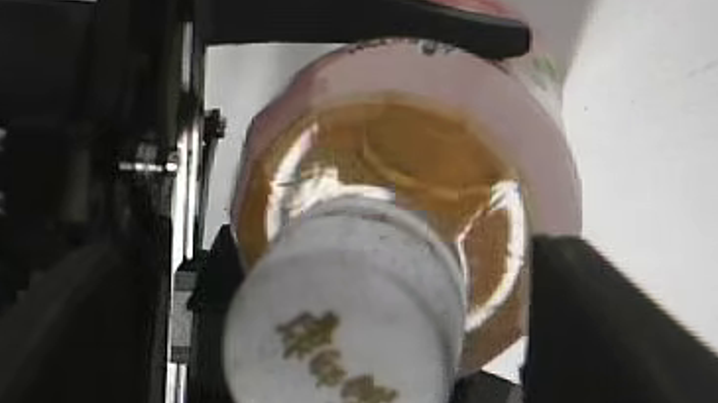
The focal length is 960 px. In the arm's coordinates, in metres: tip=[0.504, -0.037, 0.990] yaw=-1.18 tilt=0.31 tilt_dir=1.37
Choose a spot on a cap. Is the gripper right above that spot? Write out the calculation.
Cap: pixel (345, 341)
Spot straight below the gripper: (327, 314)
Gap right in the image ≈ 0.004 m
Gap up in the image ≈ 0.002 m
Image right, in the arm's axes = (cos(yaw), sin(yaw)) = (cos(-1.18), sin(-1.18)) = (0.381, -0.925)
Image up, in the arm's axes = (-sin(yaw), cos(yaw)) = (0.925, 0.381)
Move = gap right × image right + gap up × image up = 0.004 × (0.381, -0.925) + 0.002 × (0.925, 0.381) = (0.003, -0.003) m
Target = tip + move = (0.504, -0.037) + (0.003, -0.003) = (0.507, -0.040) m
Distance to move = √(0.003² + (-0.003)²) = 0.004 m
Lined up (within 0.02 m)? 0.004 < 0.02, so yes
